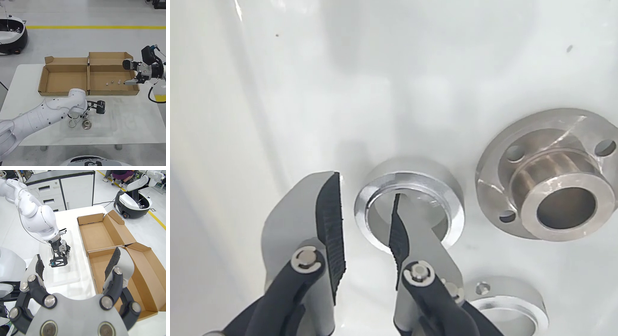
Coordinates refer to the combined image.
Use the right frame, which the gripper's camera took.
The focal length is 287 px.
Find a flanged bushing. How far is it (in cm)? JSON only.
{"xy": [555, 177], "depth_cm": 9.2}
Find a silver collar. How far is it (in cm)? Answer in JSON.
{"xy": [524, 296], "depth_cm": 14.5}
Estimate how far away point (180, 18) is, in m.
0.114
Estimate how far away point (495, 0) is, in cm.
8.9
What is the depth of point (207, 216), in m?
0.178
